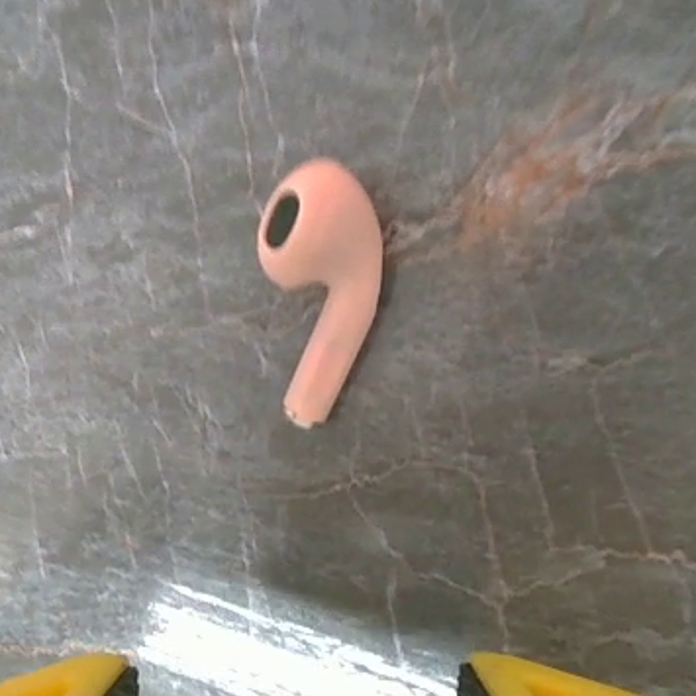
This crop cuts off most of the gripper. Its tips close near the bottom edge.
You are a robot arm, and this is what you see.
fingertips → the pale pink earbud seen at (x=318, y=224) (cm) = 6
